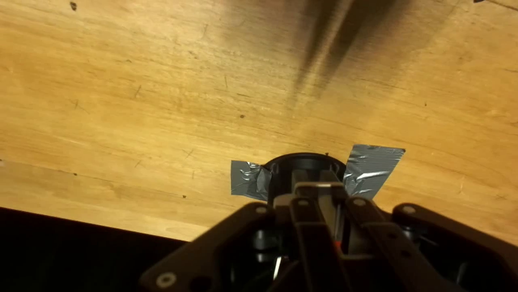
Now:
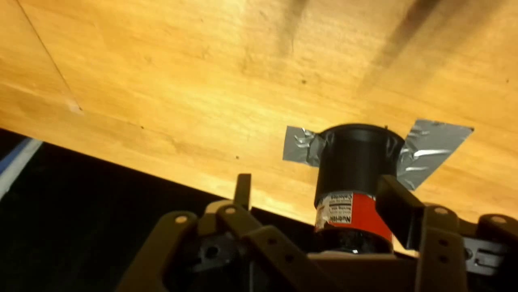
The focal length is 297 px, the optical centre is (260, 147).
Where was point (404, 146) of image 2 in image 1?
[346, 171]
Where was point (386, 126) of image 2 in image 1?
[327, 153]
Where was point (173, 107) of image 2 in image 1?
[108, 150]
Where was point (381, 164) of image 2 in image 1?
hidden
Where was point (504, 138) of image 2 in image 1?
[432, 156]
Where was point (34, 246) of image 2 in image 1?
out of view
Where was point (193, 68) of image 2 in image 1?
[125, 109]
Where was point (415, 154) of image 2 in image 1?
[357, 177]
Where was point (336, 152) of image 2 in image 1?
[282, 183]
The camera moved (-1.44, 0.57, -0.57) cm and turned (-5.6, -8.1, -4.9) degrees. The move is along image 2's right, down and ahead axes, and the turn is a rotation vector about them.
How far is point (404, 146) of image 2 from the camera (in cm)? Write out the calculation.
Same point in image 1: (346, 171)
Lens distortion: small
Corrected for the turn = (346, 171) rotated by (5.6, 8.1, 4.9) degrees = (392, 152)
Shift in x = 392 - 404 = -12 px
Pixels from centre = 392 - 260 = 132 px
Depth = (focal length * move right - pixels from centre * move ahead) / shift = (297 * (-1.44) - 132 * (-0.57)) / (-12) = (-427.68 - (-75.24)) / (-12) = -352.44 / (-12) = 29.4 cm
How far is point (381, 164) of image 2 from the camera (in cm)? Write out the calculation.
Same point in image 1: hidden, so can't triangulate
Depth by eye ~ 28.9 cm
